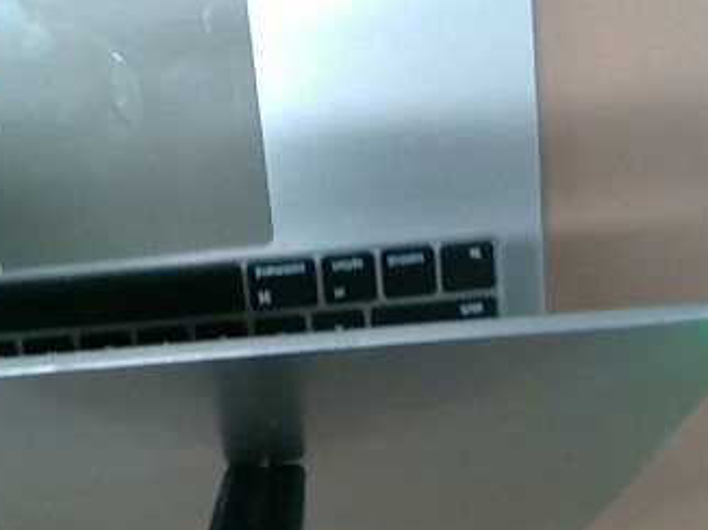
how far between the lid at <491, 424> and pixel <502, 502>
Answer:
51 millimetres
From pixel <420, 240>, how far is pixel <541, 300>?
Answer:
45 millimetres
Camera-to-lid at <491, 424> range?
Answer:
165 millimetres
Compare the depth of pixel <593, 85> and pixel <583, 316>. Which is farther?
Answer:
Pixel <593, 85>
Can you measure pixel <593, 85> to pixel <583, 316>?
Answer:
149 millimetres
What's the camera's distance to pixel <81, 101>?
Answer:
253 millimetres
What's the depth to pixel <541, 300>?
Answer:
276 millimetres
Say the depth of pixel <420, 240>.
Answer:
268 millimetres
